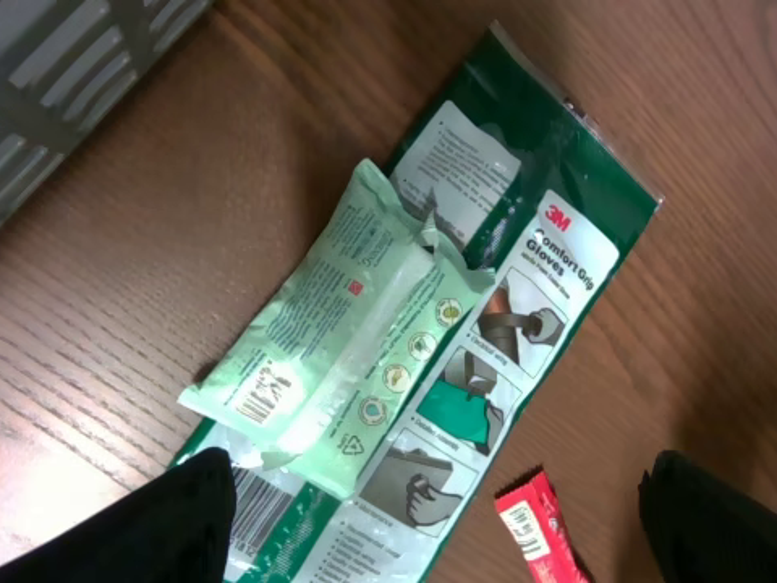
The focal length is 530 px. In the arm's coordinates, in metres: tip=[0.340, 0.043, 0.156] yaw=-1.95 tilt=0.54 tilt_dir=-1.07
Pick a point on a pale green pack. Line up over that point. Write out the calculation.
Pale green pack: pixel (308, 386)
Where the gripper would land: (319, 359)
Error right in the picture ≈ -0.004 m
Error up in the picture ≈ -0.011 m
Picture right, in the arm's axes = (cos(yaw), sin(yaw)) = (cos(-1.95), sin(-1.95)) = (-0.370, -0.929)
Picture up, in the arm's axes = (-sin(yaw), cos(yaw)) = (0.929, -0.370)
Move = error right × picture right + error up × picture up = -0.004 × (-0.370, -0.929) + (-0.011) × (0.929, -0.370) = (-0.009, 0.008) m
New position = tip + move = (0.340, 0.043) + (-0.009, 0.008) = (0.331, 0.051) m
Length of the move = √((-0.009)² + 0.008²) = 0.012 m
Already lined up (within 0.02 m)? 0.012 < 0.02, so yes
